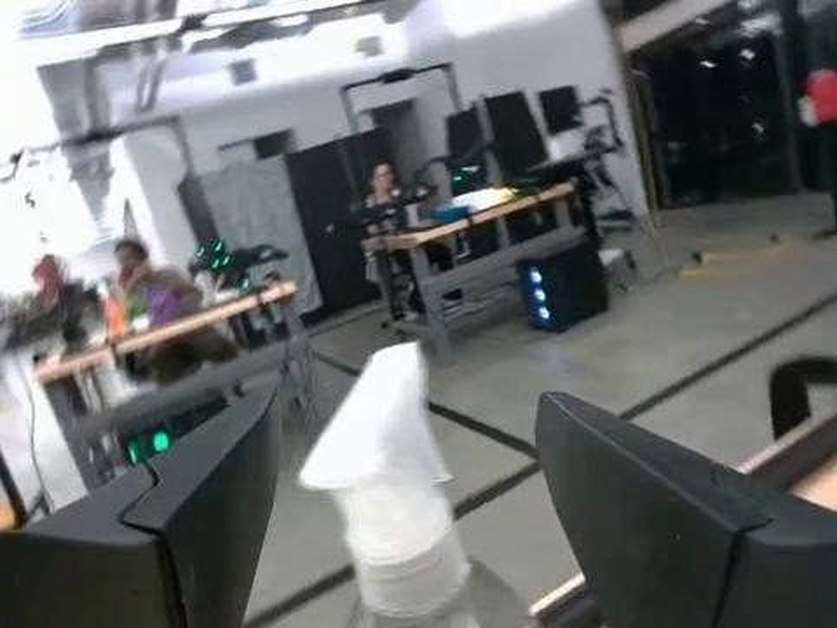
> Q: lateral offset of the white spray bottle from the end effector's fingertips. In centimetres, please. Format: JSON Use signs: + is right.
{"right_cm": -0.8}
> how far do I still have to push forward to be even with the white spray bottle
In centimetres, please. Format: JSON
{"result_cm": 3.2}
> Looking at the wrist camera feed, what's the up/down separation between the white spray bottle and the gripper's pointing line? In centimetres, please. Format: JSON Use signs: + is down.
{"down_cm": 3.3}
